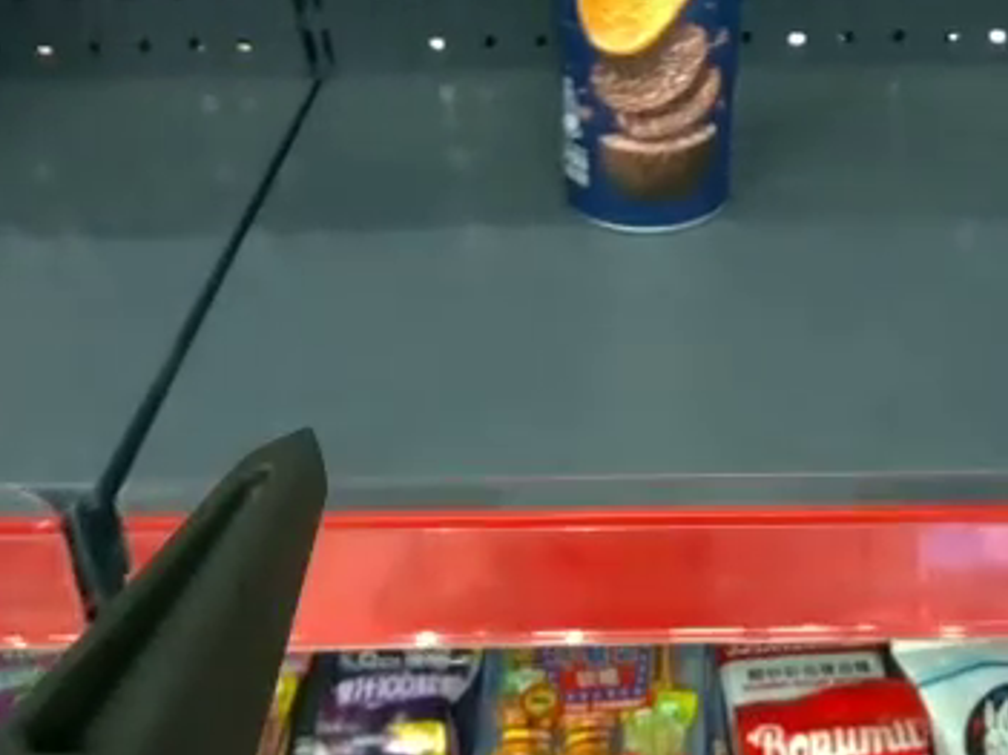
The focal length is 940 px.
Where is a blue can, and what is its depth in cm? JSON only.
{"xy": [647, 107], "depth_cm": 31.6}
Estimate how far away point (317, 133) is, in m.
0.407
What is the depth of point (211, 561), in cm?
9.9
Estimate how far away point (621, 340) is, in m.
0.302
